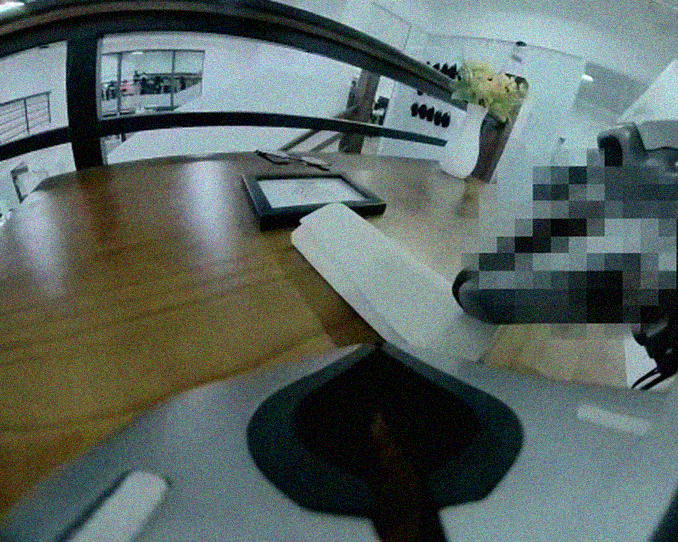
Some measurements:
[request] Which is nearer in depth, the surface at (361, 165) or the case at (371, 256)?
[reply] The case at (371, 256).
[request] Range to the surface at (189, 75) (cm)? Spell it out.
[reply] Three hundred forty-nine centimetres.
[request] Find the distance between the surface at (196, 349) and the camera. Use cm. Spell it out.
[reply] Eleven centimetres.
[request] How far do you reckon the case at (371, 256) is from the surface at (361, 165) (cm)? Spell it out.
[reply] Thirty-three centimetres.
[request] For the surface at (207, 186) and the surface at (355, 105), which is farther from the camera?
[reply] The surface at (355, 105).
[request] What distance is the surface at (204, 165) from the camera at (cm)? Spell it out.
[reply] Twenty-nine centimetres.
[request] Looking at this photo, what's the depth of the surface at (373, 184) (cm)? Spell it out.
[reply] Thirty-four centimetres.
